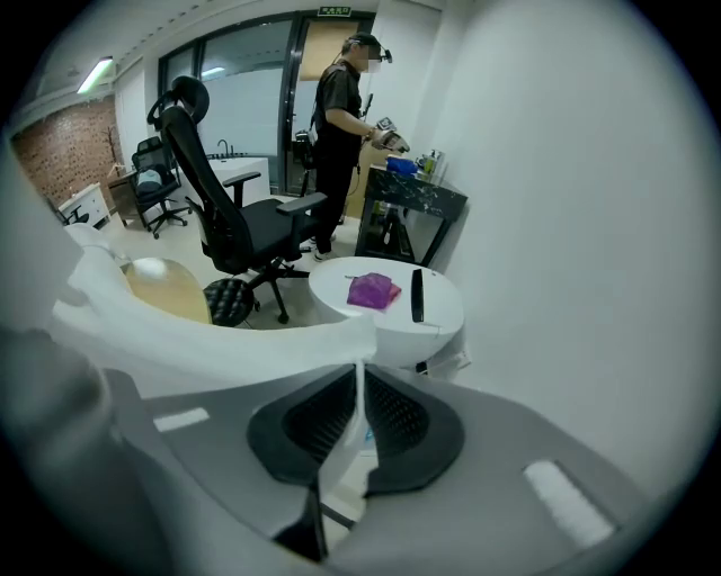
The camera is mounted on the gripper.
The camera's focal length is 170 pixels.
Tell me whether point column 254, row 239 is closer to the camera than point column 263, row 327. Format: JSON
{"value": true}
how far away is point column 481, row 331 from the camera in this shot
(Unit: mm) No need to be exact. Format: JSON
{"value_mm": 540}
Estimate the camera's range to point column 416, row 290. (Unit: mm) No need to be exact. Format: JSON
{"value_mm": 659}
